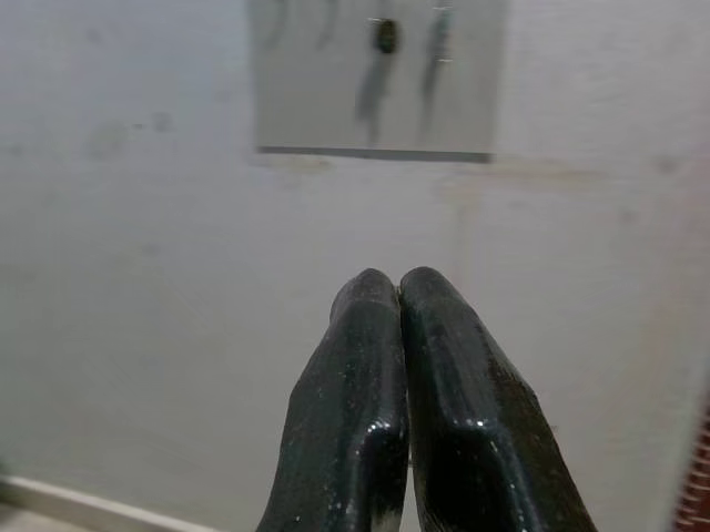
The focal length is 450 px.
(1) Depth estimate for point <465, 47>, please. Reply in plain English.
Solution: Point <465, 47> lies at roughly 473 millimetres from the camera.
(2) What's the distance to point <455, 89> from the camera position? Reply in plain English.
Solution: In this image, the depth of point <455, 89> is roughly 489 millimetres.
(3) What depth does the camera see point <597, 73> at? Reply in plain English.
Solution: The depth of point <597, 73> is 456 millimetres.
